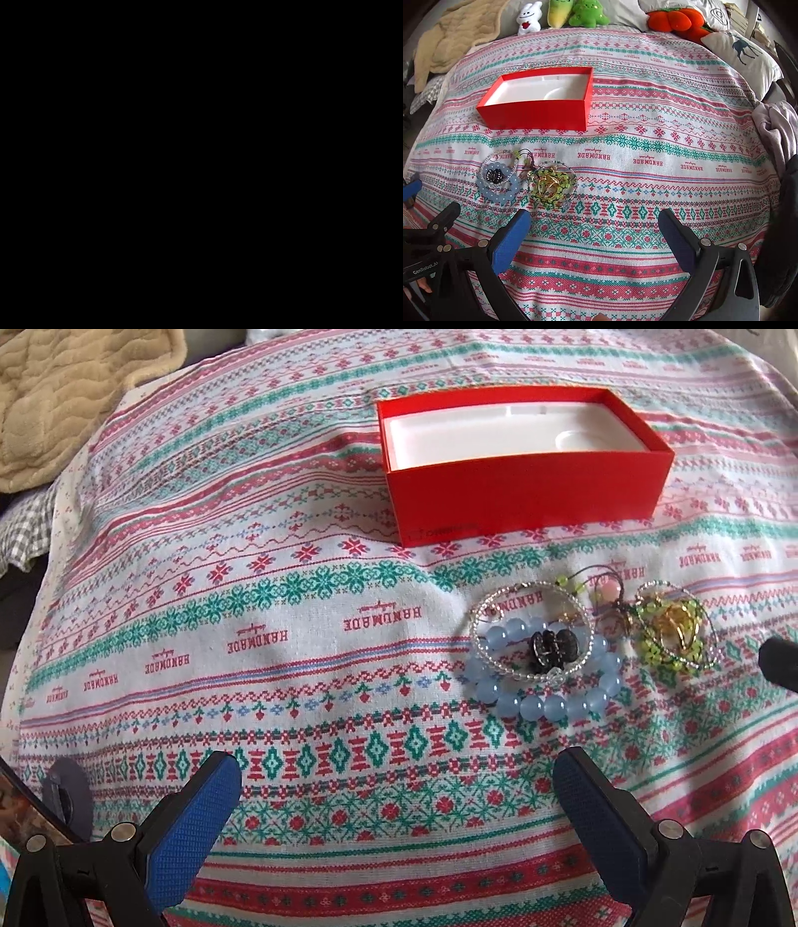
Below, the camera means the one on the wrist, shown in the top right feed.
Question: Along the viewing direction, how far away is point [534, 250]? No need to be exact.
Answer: 0.13 m

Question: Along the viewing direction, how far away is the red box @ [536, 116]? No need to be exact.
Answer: 0.19 m

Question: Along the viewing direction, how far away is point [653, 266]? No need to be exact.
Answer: 0.13 m

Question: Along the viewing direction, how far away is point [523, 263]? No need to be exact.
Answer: 0.12 m

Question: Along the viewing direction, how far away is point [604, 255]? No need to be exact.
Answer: 0.13 m

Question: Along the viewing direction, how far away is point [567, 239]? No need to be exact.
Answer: 0.14 m

